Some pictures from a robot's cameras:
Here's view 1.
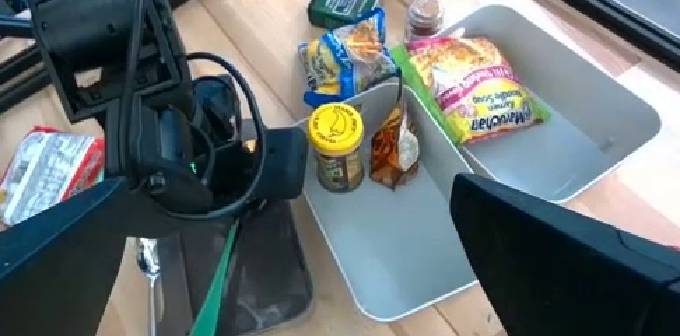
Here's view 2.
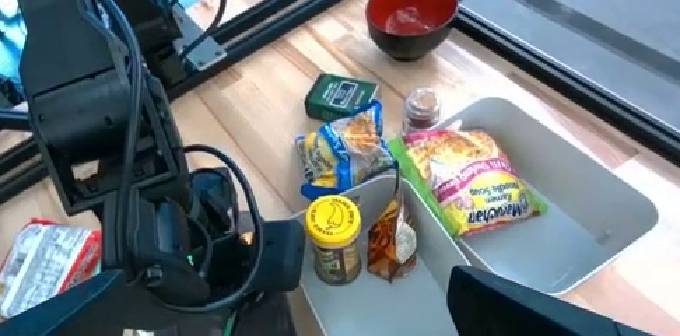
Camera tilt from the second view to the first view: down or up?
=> down
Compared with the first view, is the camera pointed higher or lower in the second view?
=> higher
